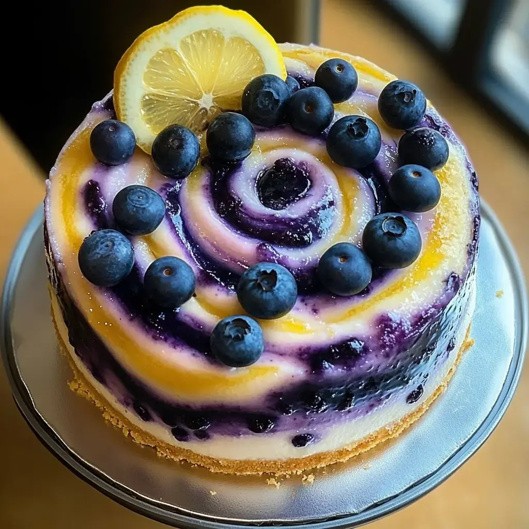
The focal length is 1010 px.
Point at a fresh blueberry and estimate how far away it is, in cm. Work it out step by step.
Location: (267, 291)
Edge pixels: (237, 288), (296, 293)
Span in the image = sqrt((296 - 237)^2 + (293 - 288)^2) = 59 px
Physical span ≈ 1.7 cm
Depth = focal length * physical span / span in the image = 1010 * 1.7 / 59 = 29.1 cm
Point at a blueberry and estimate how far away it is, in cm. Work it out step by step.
Location: (391, 240)
Edge pixels: (364, 230), (420, 251)
Span in the image = sqrt((420 - 364)^2 + (251 - 230)^2) = 60 px
Physical span ≈ 1.8 cm
Depth = focal length * physical span / span in the image = 1010 * 1.8 / 60 = 30.3 cm
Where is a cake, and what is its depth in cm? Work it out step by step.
Location: (260, 248)
Edge pixels: (171, 19), (343, 457)
Span in the image = sqrt((343 - 171)^2 + (457 - 19)^2) = 471 px
Physical span ≈ 14.9 cm
Depth = focal length * physical span / span in the image = 1010 * 14.9 / 471 = 32.0 cm
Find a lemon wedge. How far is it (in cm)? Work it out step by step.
Location: (191, 69)
Edge pixels: (117, 109), (266, 31)
Span in the image = sqrt((266 - 117)^2 + (109 - 31)^2) = 168 px
Physical span ≈ 5.5 cm
Depth = focal length * physical span / span in the image = 1010 * 5.5 / 168 = 33.1 cm
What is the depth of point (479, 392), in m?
0.350
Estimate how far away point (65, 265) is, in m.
0.314
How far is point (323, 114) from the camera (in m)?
0.333
